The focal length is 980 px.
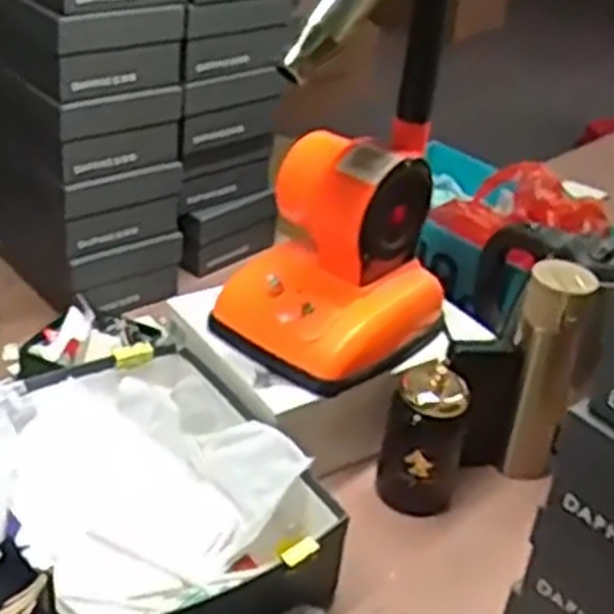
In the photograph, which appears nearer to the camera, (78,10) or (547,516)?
(547,516)

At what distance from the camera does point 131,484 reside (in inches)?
36.28

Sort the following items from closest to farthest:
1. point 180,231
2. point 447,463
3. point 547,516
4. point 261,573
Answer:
point 547,516
point 261,573
point 447,463
point 180,231

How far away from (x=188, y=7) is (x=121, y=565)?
612 mm

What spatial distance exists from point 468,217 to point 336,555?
500 mm

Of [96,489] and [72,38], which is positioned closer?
[96,489]

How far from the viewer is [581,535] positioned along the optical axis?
0.718 m

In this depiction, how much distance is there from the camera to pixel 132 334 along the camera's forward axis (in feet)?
3.692

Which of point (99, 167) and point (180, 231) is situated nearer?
point (99, 167)

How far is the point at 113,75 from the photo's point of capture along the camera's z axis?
107.9cm

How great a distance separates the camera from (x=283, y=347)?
97.2 cm

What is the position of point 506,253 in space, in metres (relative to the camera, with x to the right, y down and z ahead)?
(0.229, -0.061, 1.119)

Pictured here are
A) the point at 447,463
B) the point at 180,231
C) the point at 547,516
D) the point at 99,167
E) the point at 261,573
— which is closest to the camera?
the point at 547,516

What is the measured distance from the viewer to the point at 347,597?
87.5cm

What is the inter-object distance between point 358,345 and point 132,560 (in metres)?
0.286

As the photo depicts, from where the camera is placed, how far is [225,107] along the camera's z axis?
1204 mm

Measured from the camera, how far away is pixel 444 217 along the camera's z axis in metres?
1.186

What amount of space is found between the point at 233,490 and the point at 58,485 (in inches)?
6.51

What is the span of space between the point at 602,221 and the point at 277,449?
57.3cm

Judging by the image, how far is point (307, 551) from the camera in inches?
32.18

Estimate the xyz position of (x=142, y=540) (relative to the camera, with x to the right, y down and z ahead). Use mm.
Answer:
(-149, 210, 896)

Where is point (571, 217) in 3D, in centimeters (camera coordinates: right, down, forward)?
(32.9, -11.2, 121.2)

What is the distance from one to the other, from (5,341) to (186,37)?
446 millimetres
